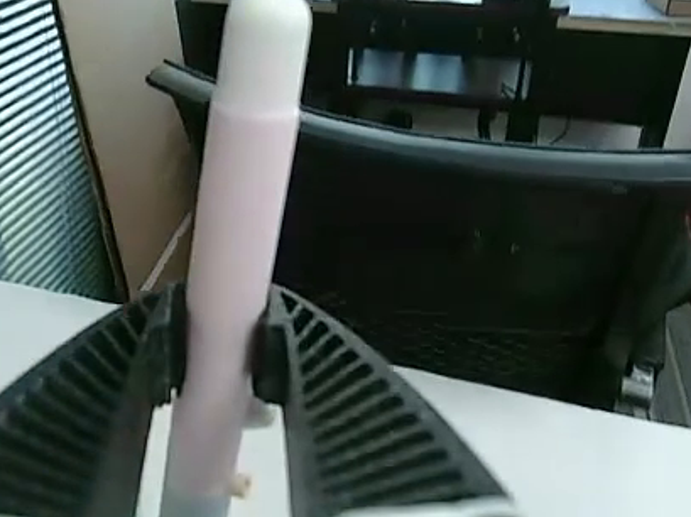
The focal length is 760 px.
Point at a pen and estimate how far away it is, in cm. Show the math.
Position in the image: (242, 151)
Edges: (186, 283), (268, 292)
Apparent size = sqrt((268 - 186)^2 + (292 - 283)^2) = 82 px
Real size ≈ 1.4 cm
Depth = focal length * real size / apparent size = 760 * 1.4 / 82 = 13.0 cm
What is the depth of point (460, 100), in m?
1.518
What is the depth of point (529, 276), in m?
0.736
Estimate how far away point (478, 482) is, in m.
0.087
